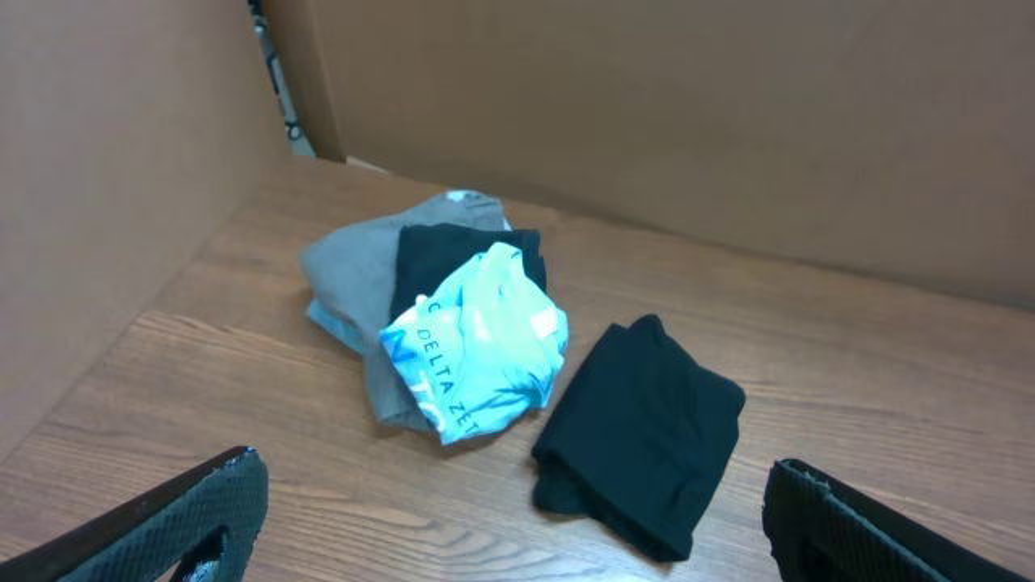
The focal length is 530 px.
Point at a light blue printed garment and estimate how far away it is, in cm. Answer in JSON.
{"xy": [476, 345], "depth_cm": 54.6}
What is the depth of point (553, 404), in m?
0.654
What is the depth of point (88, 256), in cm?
59.4
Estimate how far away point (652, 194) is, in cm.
82.1
